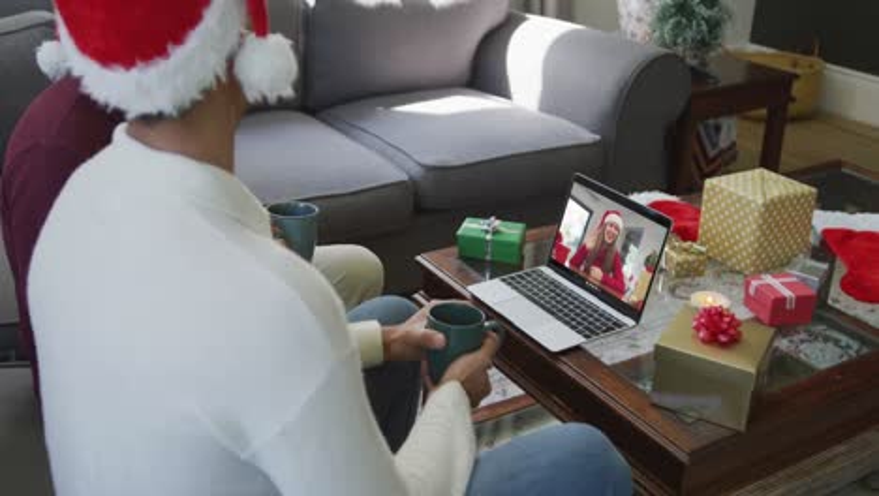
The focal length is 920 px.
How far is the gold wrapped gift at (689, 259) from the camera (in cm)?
162.9
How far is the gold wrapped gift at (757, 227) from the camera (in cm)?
165.2
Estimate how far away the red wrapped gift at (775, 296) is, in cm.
148.3
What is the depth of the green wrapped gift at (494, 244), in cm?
171.7
